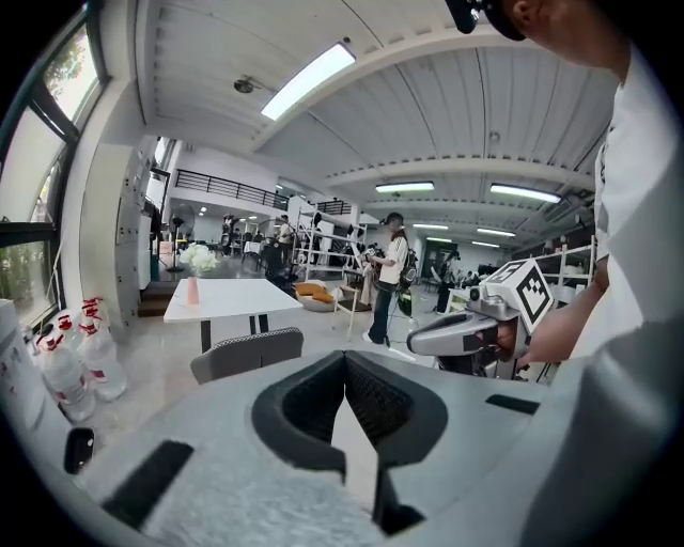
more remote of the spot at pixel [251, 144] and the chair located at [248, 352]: The spot at pixel [251, 144]
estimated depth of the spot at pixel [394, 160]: 2.48 metres
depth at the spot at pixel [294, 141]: 2.27 metres
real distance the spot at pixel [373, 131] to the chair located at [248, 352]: 2.76 metres
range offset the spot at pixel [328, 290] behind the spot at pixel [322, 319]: 0.96 metres
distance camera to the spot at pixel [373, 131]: 1.84 metres
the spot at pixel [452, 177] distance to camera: 2.46 metres
